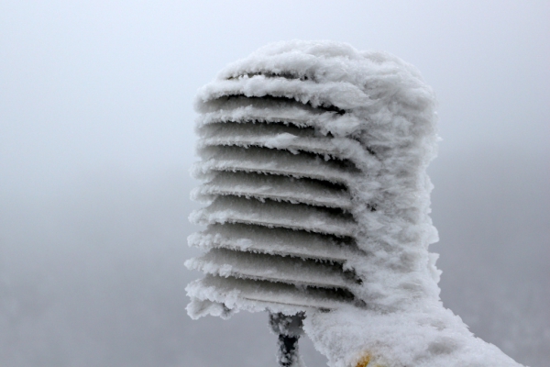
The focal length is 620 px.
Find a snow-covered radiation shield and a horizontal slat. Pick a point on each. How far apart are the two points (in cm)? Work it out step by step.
Snow-covered radiation shield: at (313, 182), depth ≈ 44.6 cm
Horizontal slat: at (280, 116), depth ≈ 43.6 cm
Difference in the image plane ≈ 5.2 cm
Depth difference = 44.6 − 43.6 = 1.0 cm
Total distance = √(difference in the image plane² + depth difference²) = √(5.2² + 1.0²) = 5.3 cm
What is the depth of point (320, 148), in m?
0.433
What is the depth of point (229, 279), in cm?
47.3
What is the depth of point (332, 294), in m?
0.459
